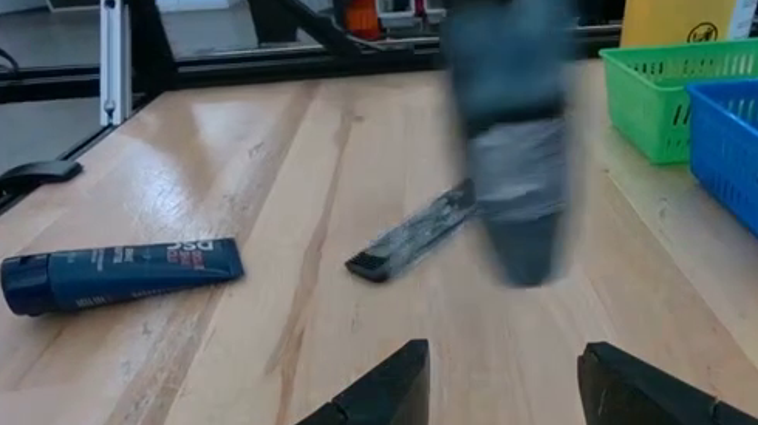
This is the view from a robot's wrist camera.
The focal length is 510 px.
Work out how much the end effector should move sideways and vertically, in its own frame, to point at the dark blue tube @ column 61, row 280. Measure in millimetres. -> Left by 196 millimetres, then down by 29 millimetres.
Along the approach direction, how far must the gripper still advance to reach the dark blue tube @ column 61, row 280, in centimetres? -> Around 12.2 centimetres.
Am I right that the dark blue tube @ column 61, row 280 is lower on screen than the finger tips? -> No.
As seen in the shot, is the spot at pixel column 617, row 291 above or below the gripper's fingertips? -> Above.
